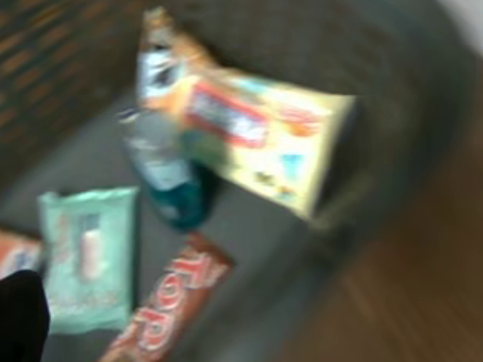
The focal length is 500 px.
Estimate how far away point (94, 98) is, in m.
0.49
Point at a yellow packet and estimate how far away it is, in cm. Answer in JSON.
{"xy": [258, 140], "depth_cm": 46.1}
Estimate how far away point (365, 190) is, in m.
0.27
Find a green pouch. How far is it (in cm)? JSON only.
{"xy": [88, 255], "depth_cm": 43.4}
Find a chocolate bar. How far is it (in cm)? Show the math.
Pixel: (157, 318)
Edges: (133, 316), (173, 345)
Size in pixels = √((173 − 133)² + (345 − 316)²) = 49 px
Real size ≈ 4.2 cm
Distance from the camera = focal length × real size ÷ size in pixels = 500 × 4.2 ÷ 49 = 42.9 cm
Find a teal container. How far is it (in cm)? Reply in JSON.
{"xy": [167, 181], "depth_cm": 38.6}
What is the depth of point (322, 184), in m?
0.46
